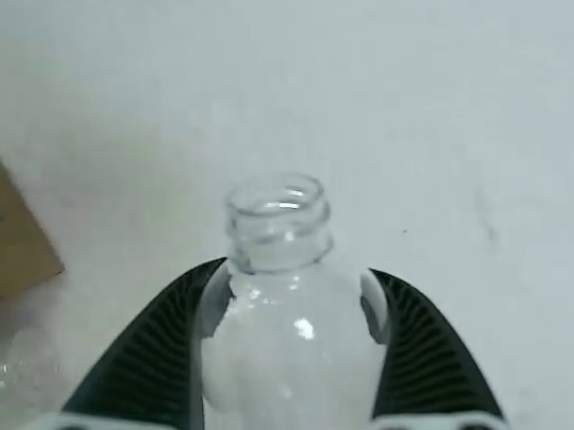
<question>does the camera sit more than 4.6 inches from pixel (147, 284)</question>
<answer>yes</answer>
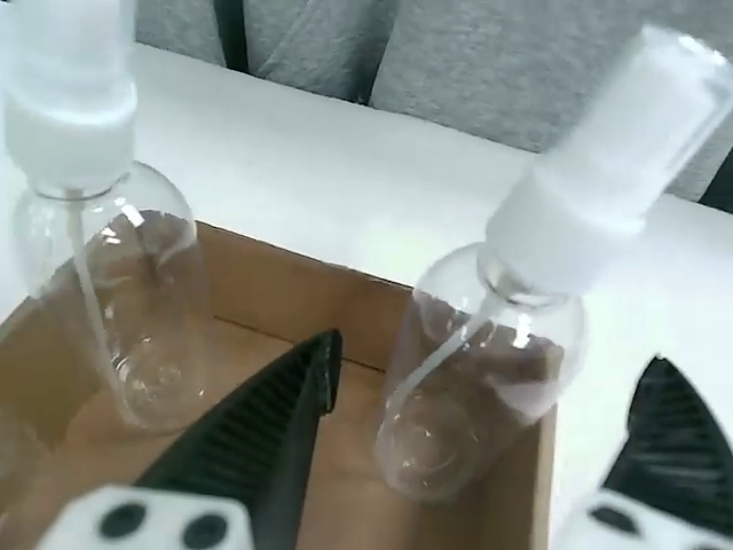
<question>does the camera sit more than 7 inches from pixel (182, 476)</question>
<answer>no</answer>
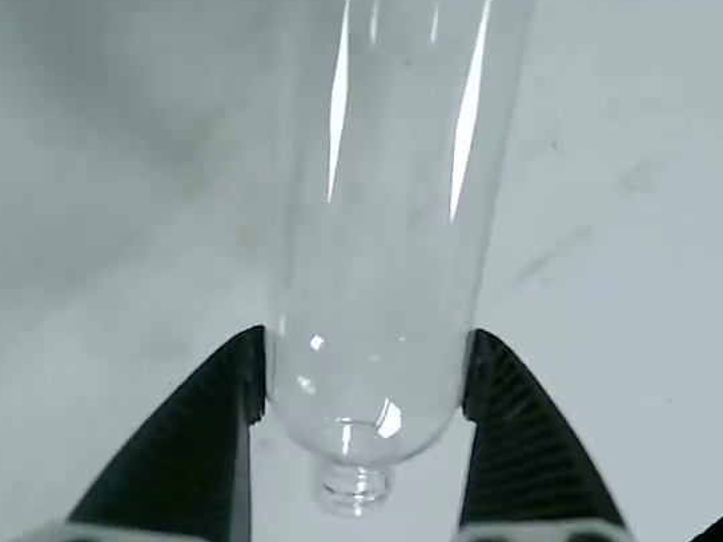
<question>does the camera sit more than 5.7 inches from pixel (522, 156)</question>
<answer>yes</answer>
